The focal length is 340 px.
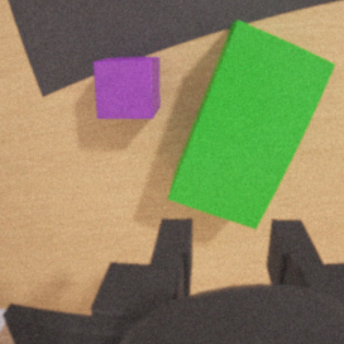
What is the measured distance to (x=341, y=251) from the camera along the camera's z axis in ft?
1.053

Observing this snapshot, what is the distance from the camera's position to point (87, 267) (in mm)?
360

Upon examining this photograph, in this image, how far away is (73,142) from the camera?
0.304m

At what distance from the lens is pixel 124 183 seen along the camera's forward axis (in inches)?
12.40

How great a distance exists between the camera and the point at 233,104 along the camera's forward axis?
0.224 m

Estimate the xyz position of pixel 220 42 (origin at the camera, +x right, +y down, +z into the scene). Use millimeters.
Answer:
(38, -104, 258)

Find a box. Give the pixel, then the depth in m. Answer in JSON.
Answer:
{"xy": [248, 126], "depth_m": 0.228}

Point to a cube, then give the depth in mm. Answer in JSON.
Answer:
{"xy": [127, 87], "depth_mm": 237}

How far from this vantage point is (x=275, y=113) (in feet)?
0.731

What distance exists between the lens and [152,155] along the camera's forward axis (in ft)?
0.989

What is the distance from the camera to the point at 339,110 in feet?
0.877

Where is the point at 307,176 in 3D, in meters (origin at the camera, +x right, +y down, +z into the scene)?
(0.123, 0.004, 0.294)
